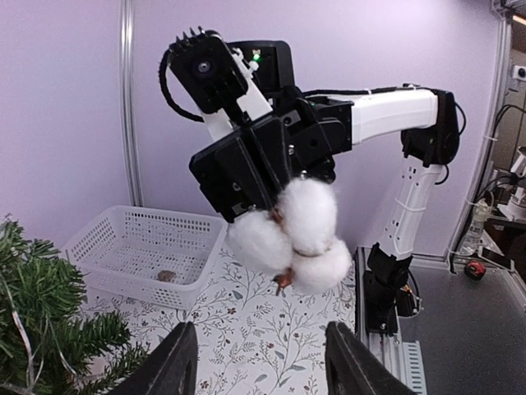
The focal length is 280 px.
<question>What's the range from the camera to the white fluffy ornament seen at (258,242)?</question>
<answer>Around 10.7 cm.</answer>
<question>Tell me if the tool tip is pointed at the white fluffy ornament seen at (258,242) with no more than 5 cm of miss. Answer yes or no.</question>
<answer>Yes.</answer>
